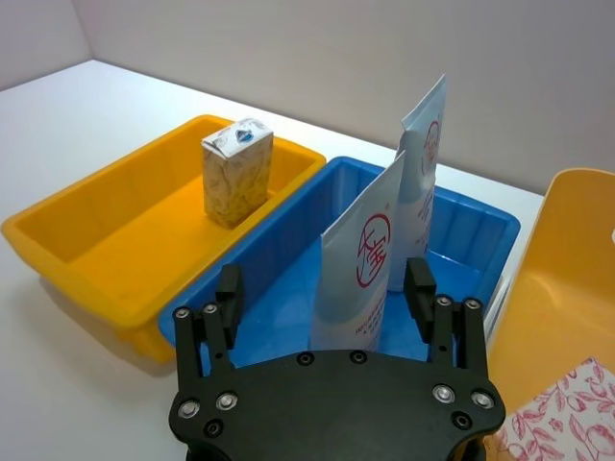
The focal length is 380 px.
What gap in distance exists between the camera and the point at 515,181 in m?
0.452

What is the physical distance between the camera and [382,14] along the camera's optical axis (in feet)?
1.384

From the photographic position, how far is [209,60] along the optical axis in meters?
0.601

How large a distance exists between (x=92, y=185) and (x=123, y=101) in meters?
0.338

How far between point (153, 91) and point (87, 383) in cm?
51.7

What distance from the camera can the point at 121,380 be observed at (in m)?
0.279

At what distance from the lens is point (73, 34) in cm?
71.2

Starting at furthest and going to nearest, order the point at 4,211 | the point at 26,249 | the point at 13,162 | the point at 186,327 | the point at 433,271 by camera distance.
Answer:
1. the point at 13,162
2. the point at 4,211
3. the point at 433,271
4. the point at 26,249
5. the point at 186,327

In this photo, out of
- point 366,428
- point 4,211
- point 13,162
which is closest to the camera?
point 366,428

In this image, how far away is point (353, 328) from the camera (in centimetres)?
18.7

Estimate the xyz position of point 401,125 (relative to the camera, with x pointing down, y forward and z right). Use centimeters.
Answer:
(-13.5, 49.2, 12.0)

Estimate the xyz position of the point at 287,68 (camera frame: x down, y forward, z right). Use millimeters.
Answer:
(-227, 533, -30)

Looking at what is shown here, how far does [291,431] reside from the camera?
95 millimetres

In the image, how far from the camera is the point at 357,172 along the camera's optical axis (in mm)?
365

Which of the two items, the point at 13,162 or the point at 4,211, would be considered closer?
the point at 4,211

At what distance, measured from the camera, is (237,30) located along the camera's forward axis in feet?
1.765

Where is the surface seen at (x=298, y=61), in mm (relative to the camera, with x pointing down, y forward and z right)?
(-229, 517, -15)

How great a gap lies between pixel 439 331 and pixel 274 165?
0.296 metres

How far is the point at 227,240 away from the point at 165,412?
128mm

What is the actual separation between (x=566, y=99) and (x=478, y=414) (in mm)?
396

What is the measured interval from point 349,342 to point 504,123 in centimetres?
35.2

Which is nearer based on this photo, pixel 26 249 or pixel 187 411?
pixel 187 411
